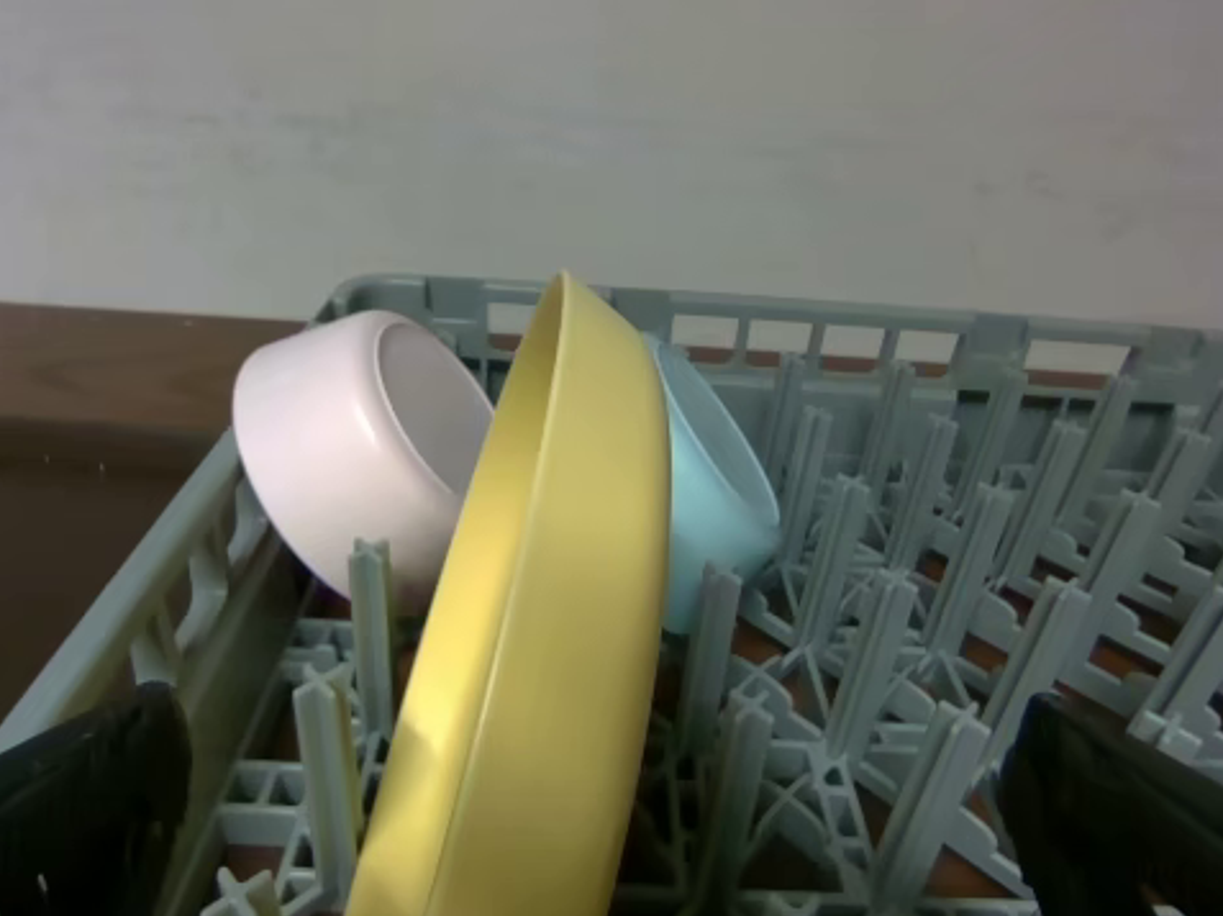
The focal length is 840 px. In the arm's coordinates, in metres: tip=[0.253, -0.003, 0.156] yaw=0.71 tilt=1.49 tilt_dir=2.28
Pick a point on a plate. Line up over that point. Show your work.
Plate: pixel (544, 591)
Spot straight below the gripper: (587, 763)
Error right in the image ≈ -0.005 m
Error up in the image ≈ 0.006 m
Image right, in the arm's axes = (cos(yaw), sin(yaw)) = (cos(0.71), sin(0.71)) = (0.758, 0.652)
Image up, in the arm's axes = (-sin(yaw), cos(yaw)) = (-0.652, 0.758)
Move = error right × image right + error up × image up = -0.005 × (0.758, 0.652) + 0.006 × (-0.652, 0.758) = (-0.008, 0.001) m
Goal = tip + move = (0.253, -0.003) + (-0.008, 0.001) = (0.245, -0.002) m
Distance to move = √((-0.008)² + 0.001²) = 0.008 m
Lined up to begin with (within 0.02 m)? 0.008 < 0.02, so yes
